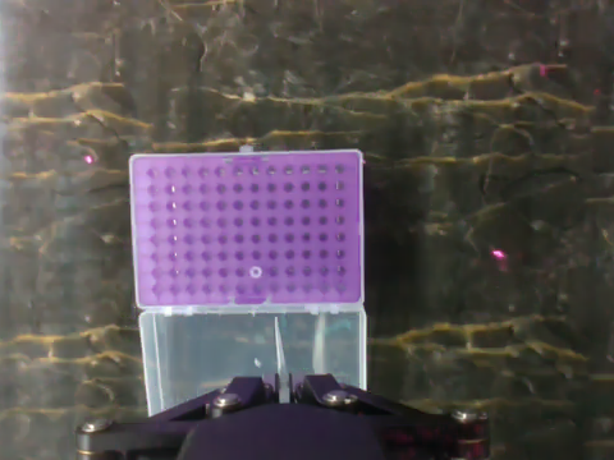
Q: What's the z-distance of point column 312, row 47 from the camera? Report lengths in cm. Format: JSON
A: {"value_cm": 34.6}
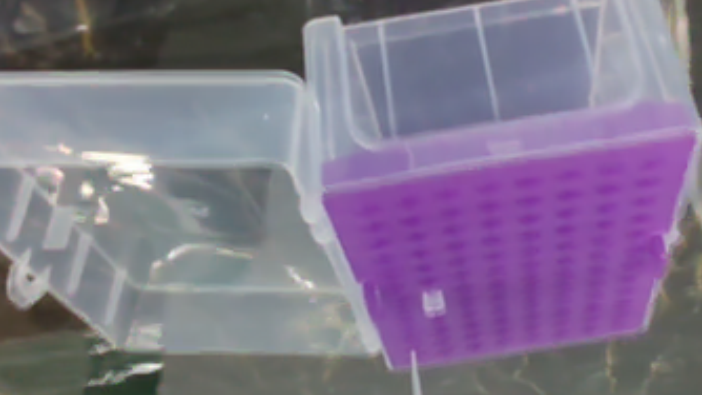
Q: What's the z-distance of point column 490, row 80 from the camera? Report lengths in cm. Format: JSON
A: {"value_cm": 20.5}
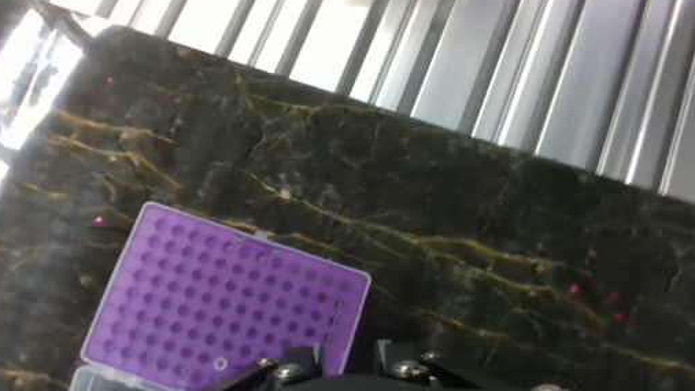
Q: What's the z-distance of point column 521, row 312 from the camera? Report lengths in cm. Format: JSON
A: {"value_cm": 35.4}
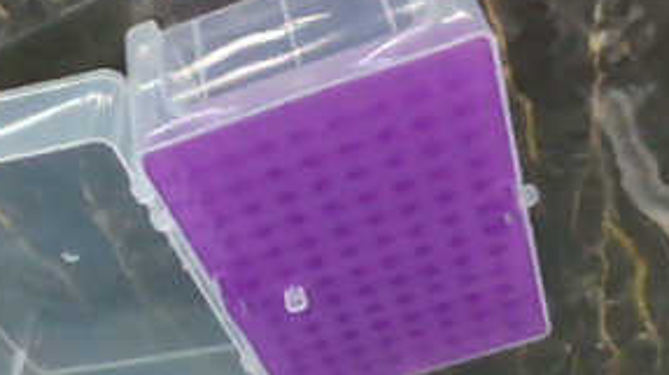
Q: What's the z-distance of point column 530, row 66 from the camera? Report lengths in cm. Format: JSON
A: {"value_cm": 29.6}
